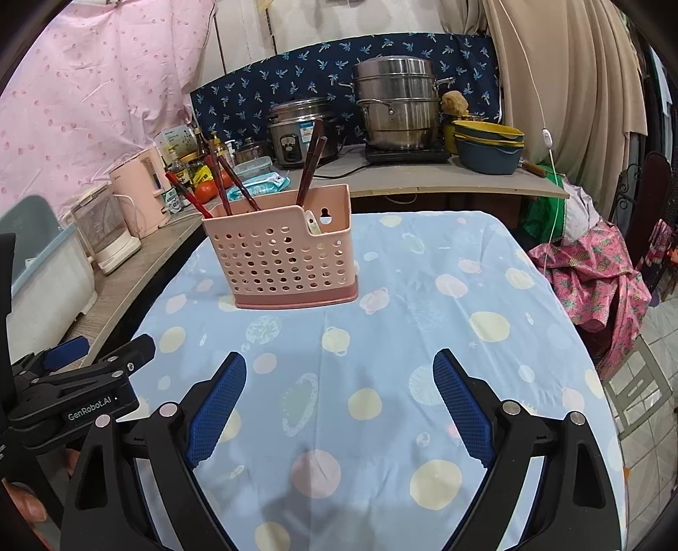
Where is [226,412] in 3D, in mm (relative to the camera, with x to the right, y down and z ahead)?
(-44, 49, 86)

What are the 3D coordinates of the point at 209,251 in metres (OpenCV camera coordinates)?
(-0.291, -0.074, 0.529)

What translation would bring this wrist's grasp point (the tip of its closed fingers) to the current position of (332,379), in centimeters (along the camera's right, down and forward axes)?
(-1.0, 6.4, 13.9)

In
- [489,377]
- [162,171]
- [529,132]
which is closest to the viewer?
[489,377]

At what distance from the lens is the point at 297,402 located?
0.25 meters

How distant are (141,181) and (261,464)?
765mm

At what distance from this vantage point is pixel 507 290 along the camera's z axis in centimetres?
32.4

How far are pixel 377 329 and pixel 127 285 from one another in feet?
1.64

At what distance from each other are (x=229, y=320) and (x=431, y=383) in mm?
282

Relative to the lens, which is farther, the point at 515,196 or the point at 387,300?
the point at 515,196

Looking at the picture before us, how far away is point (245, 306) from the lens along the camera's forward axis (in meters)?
0.37

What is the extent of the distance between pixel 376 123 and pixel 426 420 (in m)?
0.80

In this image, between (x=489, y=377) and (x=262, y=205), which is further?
(x=262, y=205)

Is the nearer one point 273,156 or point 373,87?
point 373,87

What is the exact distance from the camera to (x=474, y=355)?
0.844ft

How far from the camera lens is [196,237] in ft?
2.12

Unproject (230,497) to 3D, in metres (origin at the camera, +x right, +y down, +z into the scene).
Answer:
(-0.104, 0.202, 0.171)

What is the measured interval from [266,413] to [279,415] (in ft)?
0.05

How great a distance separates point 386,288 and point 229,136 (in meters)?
1.22

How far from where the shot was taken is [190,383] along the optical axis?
10.95 inches

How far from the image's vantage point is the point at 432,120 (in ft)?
2.26

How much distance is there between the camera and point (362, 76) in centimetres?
62.6

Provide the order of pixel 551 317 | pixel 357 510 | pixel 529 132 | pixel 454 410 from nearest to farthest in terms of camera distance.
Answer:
1. pixel 454 410
2. pixel 357 510
3. pixel 551 317
4. pixel 529 132

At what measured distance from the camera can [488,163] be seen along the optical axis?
2.030 feet

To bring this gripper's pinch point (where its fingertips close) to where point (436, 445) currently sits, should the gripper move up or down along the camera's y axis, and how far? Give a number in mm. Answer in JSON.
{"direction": "down", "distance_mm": 108}

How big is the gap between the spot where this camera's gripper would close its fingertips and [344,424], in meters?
0.14

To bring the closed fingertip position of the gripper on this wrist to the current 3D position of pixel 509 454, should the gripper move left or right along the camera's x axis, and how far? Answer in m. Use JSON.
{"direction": "right", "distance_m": 0.043}
